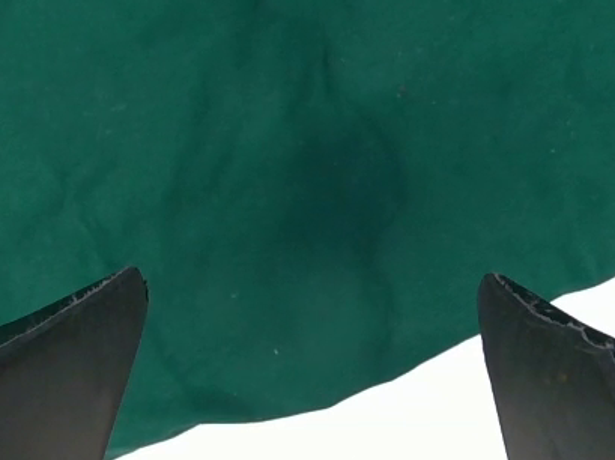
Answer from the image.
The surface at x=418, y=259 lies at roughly 25 cm from the camera.
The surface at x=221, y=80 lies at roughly 23 cm from the camera.
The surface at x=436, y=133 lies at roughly 24 cm from the camera.
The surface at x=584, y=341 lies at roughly 9 cm from the camera.
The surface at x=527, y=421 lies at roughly 11 cm from the camera.
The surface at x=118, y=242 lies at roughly 24 cm from the camera.
